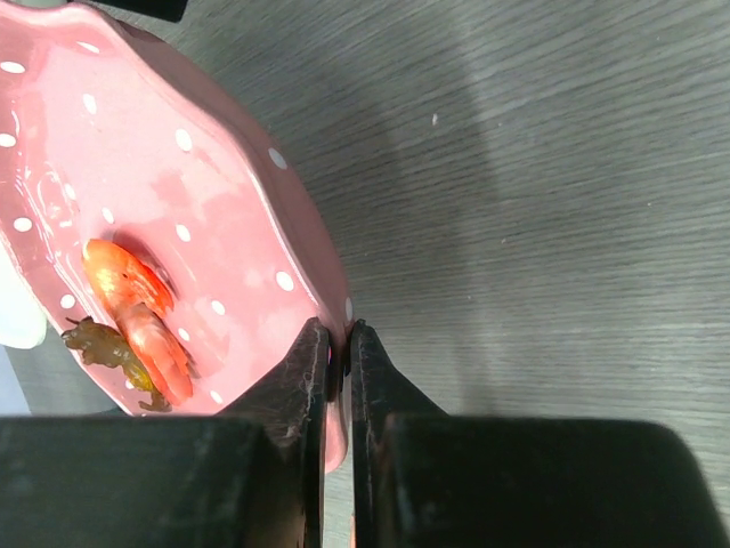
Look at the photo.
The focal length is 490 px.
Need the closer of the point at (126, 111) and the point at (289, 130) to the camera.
point at (126, 111)

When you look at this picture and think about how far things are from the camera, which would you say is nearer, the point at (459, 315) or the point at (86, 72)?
point at (86, 72)

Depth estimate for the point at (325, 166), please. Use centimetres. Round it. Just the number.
23

